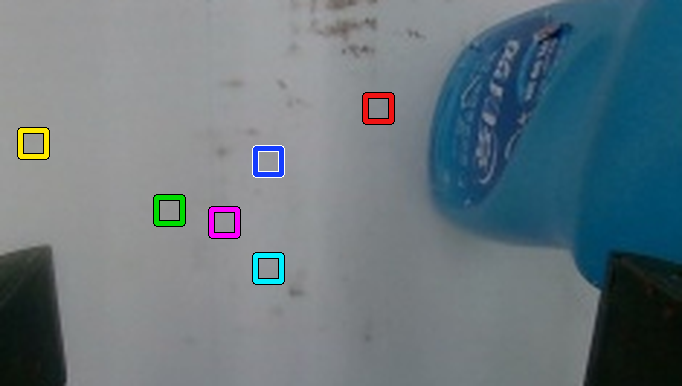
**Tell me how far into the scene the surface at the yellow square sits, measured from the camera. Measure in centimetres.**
28.4 cm

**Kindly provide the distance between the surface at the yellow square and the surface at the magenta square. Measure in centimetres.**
9.8 cm

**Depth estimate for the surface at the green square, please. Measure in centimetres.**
29.4 cm

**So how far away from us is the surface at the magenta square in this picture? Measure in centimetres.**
29.7 cm

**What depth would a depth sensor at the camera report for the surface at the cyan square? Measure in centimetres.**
30.2 cm

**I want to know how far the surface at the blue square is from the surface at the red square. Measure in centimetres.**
5.7 cm

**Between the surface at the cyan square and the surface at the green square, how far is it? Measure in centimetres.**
5.5 cm

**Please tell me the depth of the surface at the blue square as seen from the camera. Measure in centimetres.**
29.8 cm

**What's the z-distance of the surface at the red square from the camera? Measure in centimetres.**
30.3 cm

